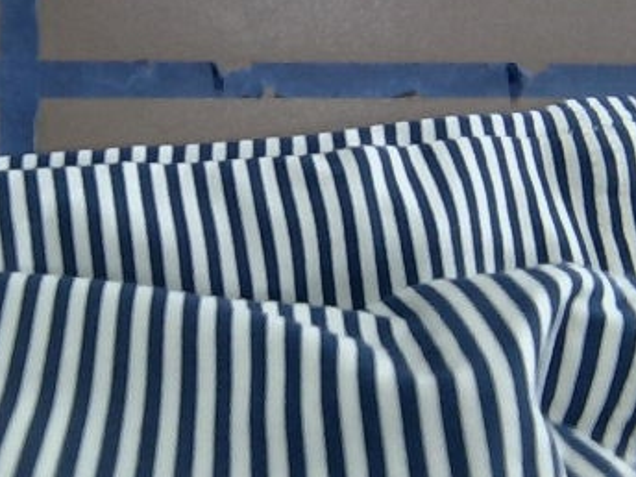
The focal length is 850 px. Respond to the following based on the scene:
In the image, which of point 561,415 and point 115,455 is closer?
point 115,455

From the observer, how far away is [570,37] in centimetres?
24.1

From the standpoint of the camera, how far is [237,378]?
163 millimetres

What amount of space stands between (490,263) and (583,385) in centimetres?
3.3

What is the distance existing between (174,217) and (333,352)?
0.049 metres

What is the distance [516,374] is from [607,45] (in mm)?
117

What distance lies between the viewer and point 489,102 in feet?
0.750

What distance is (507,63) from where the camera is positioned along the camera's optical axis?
0.766ft

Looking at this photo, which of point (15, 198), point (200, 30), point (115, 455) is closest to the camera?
point (115, 455)

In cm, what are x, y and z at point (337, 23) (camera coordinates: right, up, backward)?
(0.5, 5.6, -22.5)

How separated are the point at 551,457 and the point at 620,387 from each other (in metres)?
0.033

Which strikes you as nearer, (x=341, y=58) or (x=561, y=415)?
(x=561, y=415)

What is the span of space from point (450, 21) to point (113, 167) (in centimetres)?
10.1

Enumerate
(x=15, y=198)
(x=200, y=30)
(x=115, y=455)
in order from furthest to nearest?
(x=200, y=30)
(x=15, y=198)
(x=115, y=455)

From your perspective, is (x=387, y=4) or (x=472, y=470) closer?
(x=472, y=470)

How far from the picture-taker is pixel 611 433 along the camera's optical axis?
188 mm

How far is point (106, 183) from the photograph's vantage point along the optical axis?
18.7 cm

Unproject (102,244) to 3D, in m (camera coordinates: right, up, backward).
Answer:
(-0.047, -0.001, -0.182)

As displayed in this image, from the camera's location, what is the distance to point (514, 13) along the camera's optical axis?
0.239 metres

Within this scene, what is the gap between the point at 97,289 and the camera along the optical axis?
167 millimetres

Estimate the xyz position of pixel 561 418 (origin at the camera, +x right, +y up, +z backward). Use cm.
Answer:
(5.0, -3.7, -18.5)

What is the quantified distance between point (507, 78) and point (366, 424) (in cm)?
11.2

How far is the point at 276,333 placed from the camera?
0.167 m
